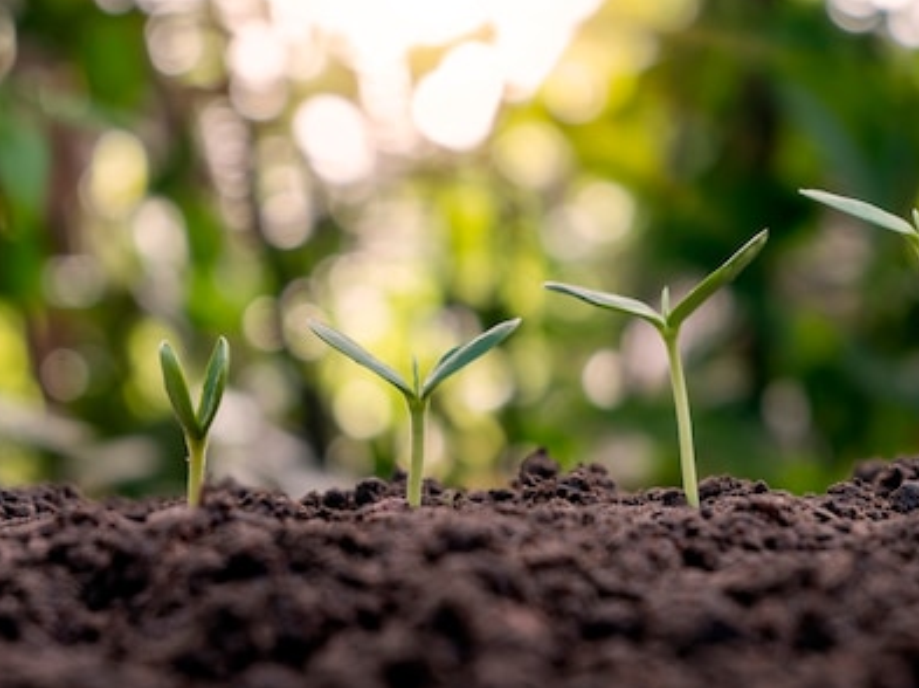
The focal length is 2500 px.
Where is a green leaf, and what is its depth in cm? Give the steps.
Location: (611, 303)
Endpoints: (546, 284), (665, 319)
Span in the image = √((665 − 546)² + (319 − 284)²) = 124 px
Real span ≈ 2.5 cm
Distance = focal length × real span / span in the image = 2500 × 2.5 / 124 = 50.4 cm
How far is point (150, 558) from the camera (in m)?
0.450
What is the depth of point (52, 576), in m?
0.453
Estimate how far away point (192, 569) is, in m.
0.440
